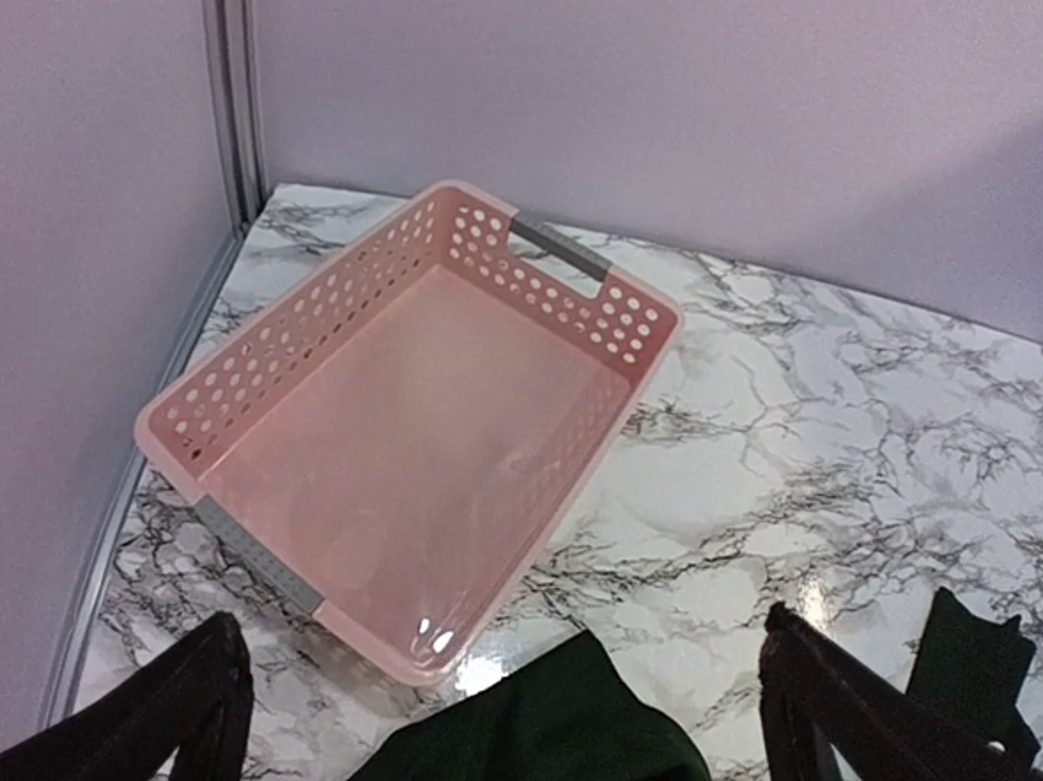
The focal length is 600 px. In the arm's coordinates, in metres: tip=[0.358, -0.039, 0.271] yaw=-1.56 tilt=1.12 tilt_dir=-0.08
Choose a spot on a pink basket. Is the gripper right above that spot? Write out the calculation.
Pink basket: pixel (392, 436)
Where the gripper would land: (422, 724)
Error right in the picture ≈ -0.030 m
Error up in the picture ≈ 0.183 m
Picture right, in the arm's axes = (cos(yaw), sin(yaw)) = (cos(-1.56), sin(-1.56)) = (0.011, -1.000)
Picture up, in the arm's axes = (-sin(yaw), cos(yaw)) = (1.000, 0.011)
Move = error right × picture right + error up × picture up = -0.030 × (0.011, -1.000) + 0.183 × (1.000, 0.011) = (0.183, 0.032) m
Target = tip + move = (0.358, -0.039) + (0.183, 0.032) = (0.541, -0.007) m
Distance to move = √(0.183² + 0.032²) = 0.186 m
Lined up (within 0.02 m)? 0.186 ≥ 0.02, so no
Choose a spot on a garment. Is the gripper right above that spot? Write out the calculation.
Garment: pixel (562, 719)
Where the gripper would land: (422, 724)
Error right in the picture ≈ 0.074 m
Error up in the picture ≈ 0.003 m
Picture right, in the arm's axes = (cos(yaw), sin(yaw)) = (cos(-1.56), sin(-1.56)) = (0.011, -1.000)
Picture up, in the arm's axes = (-sin(yaw), cos(yaw)) = (1.000, 0.011)
Move = error right × picture right + error up × picture up = 0.074 × (0.011, -1.000) + 0.003 × (1.000, 0.011) = (0.004, -0.074) m
Target = tip + move = (0.358, -0.039) + (0.004, -0.074) = (0.362, -0.113) m
Distance to move = √(0.004² + (-0.074)²) = 0.074 m
Lined up (within 0.02 m)? 0.074 ≥ 0.02, so no
